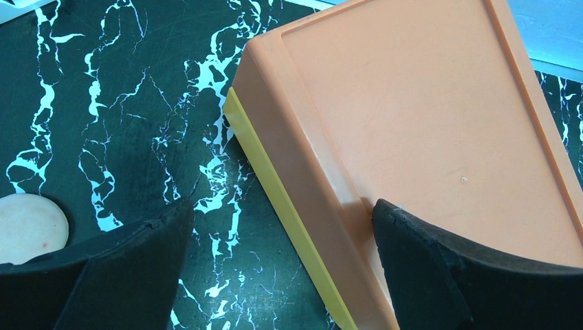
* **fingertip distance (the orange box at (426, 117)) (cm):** 9
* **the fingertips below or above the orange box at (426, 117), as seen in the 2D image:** below
